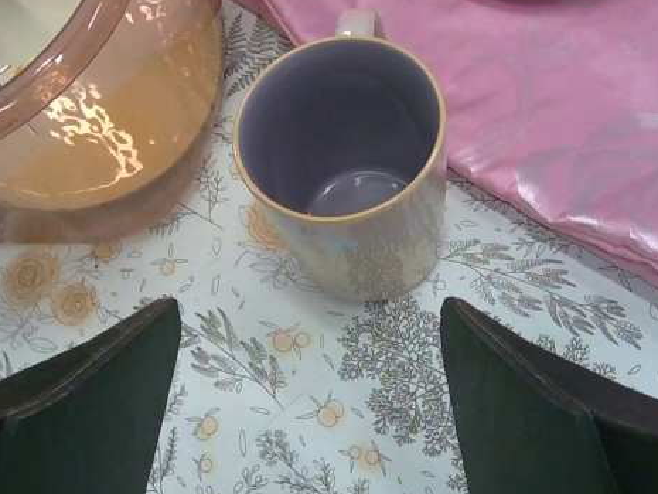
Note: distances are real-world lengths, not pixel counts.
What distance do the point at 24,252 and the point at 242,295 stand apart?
0.524ft

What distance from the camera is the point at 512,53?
1.128 ft

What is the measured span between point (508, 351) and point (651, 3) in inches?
13.11

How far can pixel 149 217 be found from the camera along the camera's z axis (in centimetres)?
35.6

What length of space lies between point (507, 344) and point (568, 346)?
0.650 feet

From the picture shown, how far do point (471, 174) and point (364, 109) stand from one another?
0.077 metres

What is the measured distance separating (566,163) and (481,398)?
0.226m

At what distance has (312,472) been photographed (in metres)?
0.283

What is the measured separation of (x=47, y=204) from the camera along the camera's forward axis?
320 millimetres

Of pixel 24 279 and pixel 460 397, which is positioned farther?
pixel 24 279

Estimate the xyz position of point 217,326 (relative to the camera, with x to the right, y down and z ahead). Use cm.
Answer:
(-6.5, 4.6, 32.1)

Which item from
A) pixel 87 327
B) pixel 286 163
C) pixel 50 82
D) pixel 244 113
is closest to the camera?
pixel 50 82

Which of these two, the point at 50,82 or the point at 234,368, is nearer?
the point at 50,82

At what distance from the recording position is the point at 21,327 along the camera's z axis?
0.344 metres

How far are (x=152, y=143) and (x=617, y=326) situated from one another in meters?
0.282

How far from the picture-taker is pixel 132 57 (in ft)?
0.954

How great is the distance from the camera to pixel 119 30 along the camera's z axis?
26.9 centimetres

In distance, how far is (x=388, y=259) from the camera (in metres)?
0.251

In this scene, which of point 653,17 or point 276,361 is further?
point 653,17

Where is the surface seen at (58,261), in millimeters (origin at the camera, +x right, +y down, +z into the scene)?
(-177, 9, 357)

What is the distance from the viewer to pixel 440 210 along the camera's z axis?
259 millimetres

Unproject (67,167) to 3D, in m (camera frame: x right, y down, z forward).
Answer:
(-0.144, -0.044, 0.300)

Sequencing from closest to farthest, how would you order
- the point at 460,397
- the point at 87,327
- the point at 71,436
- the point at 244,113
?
1. the point at 71,436
2. the point at 460,397
3. the point at 244,113
4. the point at 87,327
